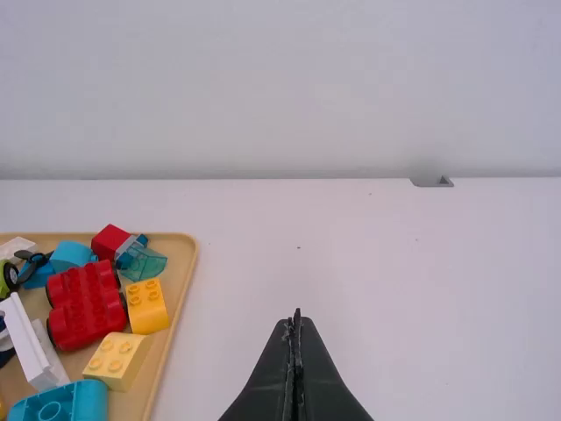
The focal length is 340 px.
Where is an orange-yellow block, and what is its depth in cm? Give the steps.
Position in the image: (149, 317)
Endpoints: (128, 311), (164, 302)
Size in pixels = √((164 − 128)² + (311 − 302)²) = 37 px
Physical size ≈ 3.2 cm
Distance = focal length × physical size / size in pixels = 340 × 3.2 / 37 = 29.4 cm
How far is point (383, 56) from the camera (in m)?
0.495
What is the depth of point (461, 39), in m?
0.486
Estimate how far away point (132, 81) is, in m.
0.502
